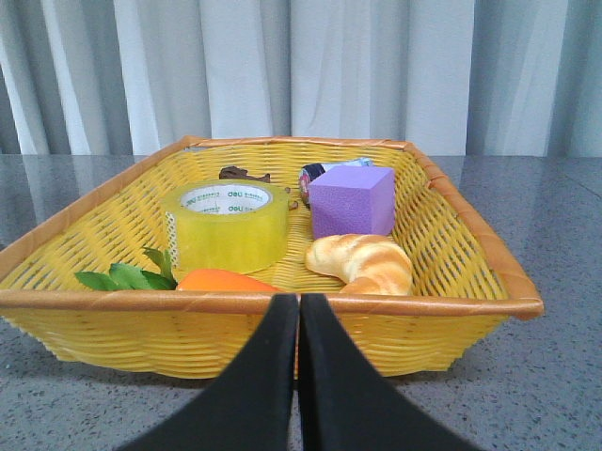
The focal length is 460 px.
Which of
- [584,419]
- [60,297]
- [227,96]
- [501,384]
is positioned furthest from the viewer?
[227,96]

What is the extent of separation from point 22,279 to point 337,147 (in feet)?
1.25

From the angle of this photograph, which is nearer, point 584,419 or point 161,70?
point 584,419

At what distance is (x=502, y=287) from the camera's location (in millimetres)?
234

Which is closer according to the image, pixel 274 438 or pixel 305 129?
pixel 274 438

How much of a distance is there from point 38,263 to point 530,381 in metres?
0.28

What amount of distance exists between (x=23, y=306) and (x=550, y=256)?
40.2 cm

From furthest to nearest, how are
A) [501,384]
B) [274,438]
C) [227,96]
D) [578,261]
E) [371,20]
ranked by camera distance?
[227,96]
[371,20]
[578,261]
[501,384]
[274,438]

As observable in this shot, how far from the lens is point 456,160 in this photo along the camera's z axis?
0.69 m

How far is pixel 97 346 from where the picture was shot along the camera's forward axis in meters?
0.23

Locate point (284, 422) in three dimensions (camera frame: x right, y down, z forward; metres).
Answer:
(-0.002, 0.028, 0.063)

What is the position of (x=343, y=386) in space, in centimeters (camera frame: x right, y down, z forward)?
(0.7, 2.7, 7.3)

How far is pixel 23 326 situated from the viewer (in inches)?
8.68

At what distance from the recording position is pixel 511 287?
0.23 meters

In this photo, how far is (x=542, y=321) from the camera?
32.3 centimetres

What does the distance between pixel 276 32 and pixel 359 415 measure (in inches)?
26.31

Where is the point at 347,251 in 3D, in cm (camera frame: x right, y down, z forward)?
(3.7, 2.7, 34.1)

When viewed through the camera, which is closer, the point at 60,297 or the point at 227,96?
the point at 60,297

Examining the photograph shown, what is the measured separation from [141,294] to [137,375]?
9.7 centimetres

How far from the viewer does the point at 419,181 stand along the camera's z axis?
437mm

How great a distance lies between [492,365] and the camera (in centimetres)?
28.0

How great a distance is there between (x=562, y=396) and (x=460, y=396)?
5.6cm

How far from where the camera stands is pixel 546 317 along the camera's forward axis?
32.8cm
